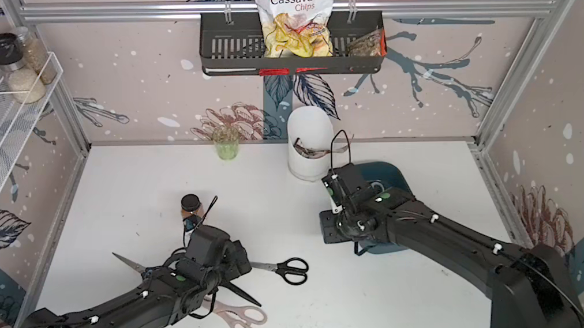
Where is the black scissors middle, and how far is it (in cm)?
(294, 269), 96.5 cm
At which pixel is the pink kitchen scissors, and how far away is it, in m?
(242, 320), 0.894 m
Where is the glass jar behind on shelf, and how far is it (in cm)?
(45, 68), 88.0 cm
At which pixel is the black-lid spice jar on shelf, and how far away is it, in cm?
(24, 85), 84.0 cm
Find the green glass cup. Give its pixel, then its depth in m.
(226, 151), 1.147 m
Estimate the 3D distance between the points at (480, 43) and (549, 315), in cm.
79.2
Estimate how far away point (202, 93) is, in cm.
116.1
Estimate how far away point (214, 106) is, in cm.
120.2
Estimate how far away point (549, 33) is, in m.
0.974
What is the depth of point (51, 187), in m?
1.133
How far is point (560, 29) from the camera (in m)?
0.960
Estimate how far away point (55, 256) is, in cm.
100.3
